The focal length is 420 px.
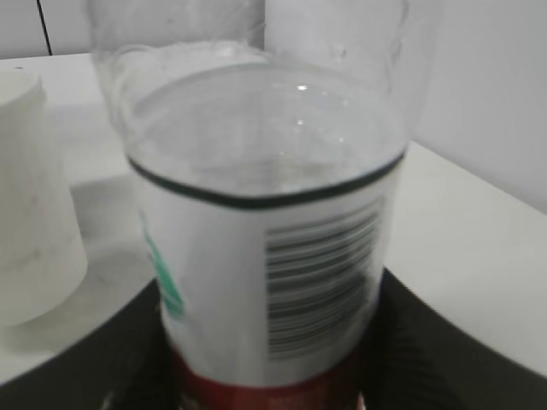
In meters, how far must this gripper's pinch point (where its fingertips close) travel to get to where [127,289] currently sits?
0.137

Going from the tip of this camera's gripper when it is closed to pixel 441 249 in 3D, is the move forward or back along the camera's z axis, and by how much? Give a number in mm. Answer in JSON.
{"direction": "forward", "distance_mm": 145}

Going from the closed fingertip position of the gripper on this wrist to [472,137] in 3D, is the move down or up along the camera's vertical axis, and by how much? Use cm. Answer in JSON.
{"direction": "up", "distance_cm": 7.1}

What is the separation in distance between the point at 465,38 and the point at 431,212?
0.516 feet

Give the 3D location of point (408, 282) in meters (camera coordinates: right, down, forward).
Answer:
(0.075, 0.053, 0.239)

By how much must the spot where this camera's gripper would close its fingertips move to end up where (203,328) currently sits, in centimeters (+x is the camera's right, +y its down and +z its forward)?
(-1.1, -0.2, -5.1)

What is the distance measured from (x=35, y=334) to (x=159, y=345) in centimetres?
15.5

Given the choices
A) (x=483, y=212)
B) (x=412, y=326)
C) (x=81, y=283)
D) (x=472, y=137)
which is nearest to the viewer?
(x=412, y=326)

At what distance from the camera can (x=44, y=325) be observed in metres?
0.206

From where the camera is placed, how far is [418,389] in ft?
0.223

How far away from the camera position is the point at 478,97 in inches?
13.95

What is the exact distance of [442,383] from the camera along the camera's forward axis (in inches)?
2.42

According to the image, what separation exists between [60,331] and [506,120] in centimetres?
33.9

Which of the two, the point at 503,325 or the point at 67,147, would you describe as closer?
the point at 503,325

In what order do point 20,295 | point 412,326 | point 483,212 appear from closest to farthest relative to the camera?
point 412,326
point 20,295
point 483,212

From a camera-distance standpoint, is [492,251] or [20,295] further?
[492,251]

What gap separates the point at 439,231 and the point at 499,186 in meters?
0.108

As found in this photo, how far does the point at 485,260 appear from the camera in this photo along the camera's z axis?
257 mm

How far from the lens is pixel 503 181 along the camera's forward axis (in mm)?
350

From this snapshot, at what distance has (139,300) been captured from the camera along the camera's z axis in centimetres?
9.0

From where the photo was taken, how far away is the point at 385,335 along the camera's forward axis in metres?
0.086

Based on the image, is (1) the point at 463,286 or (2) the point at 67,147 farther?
(2) the point at 67,147

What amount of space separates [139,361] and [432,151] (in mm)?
387

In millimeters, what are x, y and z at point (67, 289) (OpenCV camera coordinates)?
(-102, 49, 207)

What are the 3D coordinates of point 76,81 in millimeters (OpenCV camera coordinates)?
(-268, -146, 570)

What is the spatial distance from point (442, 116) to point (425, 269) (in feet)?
0.636

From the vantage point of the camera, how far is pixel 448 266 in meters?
0.252
